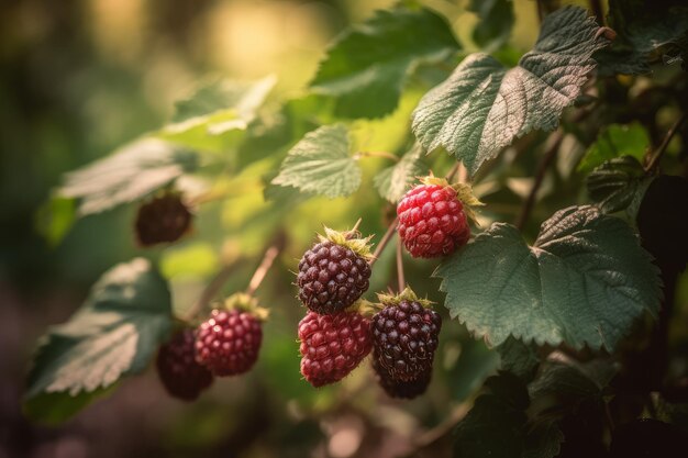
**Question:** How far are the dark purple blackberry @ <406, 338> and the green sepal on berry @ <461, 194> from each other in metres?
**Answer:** 0.044 m

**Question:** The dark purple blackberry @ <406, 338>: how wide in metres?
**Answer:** 0.017 m

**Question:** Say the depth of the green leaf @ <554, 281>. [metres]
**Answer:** 0.224 m

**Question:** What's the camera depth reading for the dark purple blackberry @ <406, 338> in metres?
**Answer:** 0.221 m

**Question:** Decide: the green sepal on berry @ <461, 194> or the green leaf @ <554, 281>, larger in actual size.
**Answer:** The green leaf

